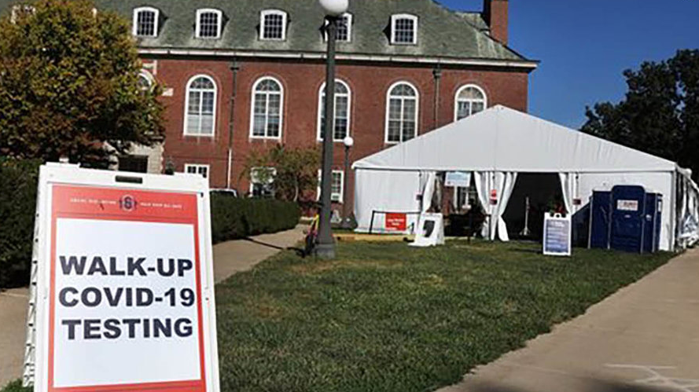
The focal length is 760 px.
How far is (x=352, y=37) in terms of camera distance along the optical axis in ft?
140

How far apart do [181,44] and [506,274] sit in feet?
107

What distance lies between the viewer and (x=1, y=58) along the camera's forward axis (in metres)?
28.6

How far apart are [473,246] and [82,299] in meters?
20.0

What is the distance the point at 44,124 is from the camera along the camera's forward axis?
2769 cm

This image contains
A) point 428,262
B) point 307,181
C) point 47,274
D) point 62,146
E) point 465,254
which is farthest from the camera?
point 307,181

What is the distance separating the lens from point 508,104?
41.5 m

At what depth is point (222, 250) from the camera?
1743 cm

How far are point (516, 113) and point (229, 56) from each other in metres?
19.7

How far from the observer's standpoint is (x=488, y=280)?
1292 centimetres

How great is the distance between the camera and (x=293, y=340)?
22.7 feet

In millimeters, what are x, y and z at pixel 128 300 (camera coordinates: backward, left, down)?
(-4155, 1209, 572)

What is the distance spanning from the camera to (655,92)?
5951 cm

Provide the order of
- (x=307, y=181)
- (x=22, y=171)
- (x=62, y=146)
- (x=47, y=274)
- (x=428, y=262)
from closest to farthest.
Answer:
(x=47, y=274), (x=22, y=171), (x=428, y=262), (x=62, y=146), (x=307, y=181)

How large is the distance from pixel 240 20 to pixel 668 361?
3954 cm

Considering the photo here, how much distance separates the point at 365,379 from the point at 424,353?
1190 millimetres

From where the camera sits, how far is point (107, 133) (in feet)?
101

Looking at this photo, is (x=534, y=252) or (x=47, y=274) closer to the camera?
(x=47, y=274)

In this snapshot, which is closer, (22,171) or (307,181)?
(22,171)

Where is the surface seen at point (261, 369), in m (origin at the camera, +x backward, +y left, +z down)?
(-5.75, 0.66, 1.31)

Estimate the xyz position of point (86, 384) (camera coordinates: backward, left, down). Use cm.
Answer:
(-393, 136, 98)

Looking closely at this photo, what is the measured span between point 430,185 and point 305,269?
1636 centimetres

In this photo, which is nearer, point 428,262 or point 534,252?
point 428,262
